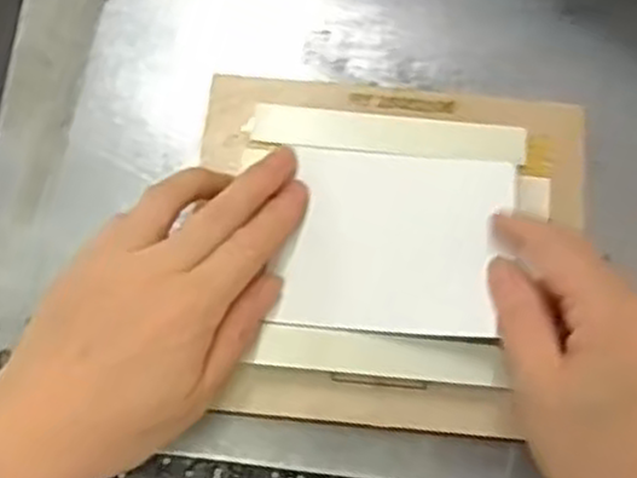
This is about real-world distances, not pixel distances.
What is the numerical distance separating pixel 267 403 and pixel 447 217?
0.12m

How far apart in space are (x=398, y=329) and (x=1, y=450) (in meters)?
0.17

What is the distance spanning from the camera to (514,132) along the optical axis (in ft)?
1.31

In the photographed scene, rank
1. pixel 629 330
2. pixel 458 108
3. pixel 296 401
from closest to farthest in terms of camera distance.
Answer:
pixel 629 330
pixel 296 401
pixel 458 108

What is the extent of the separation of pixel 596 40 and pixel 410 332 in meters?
0.18

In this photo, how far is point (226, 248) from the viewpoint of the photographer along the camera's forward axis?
0.35m

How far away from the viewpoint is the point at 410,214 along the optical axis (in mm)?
390

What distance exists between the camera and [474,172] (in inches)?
15.53

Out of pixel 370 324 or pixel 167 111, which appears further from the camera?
pixel 167 111

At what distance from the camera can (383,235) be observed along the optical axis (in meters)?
0.39

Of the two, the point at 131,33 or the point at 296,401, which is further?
the point at 131,33

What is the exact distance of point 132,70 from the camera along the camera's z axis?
0.43 meters

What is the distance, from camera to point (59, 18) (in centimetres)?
43.6

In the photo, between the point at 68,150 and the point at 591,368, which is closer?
the point at 591,368

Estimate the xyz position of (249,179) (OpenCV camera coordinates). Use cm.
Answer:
(-3.0, -2.6, 37.2)

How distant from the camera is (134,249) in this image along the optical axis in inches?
13.52

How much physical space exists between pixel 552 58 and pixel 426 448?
0.672ft

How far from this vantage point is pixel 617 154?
43.3cm

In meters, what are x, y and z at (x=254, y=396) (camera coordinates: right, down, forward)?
(-0.028, 0.068, 0.372)

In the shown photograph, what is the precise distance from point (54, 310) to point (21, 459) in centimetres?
5.9

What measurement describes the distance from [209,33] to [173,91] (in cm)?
3.8

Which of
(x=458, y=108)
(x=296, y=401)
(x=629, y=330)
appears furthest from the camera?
(x=458, y=108)

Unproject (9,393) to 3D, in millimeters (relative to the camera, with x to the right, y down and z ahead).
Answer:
(-118, 59, 321)
